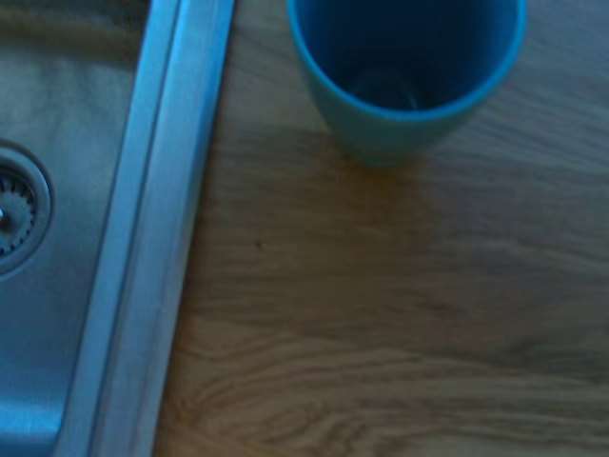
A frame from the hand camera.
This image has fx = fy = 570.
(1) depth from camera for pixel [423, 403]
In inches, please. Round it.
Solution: 11in
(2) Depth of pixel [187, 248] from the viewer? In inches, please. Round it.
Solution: 11in
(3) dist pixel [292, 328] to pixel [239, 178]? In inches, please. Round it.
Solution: 3in
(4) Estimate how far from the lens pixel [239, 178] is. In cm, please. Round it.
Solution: 30cm
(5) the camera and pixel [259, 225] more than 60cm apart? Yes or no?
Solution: no
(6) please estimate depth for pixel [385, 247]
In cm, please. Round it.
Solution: 29cm
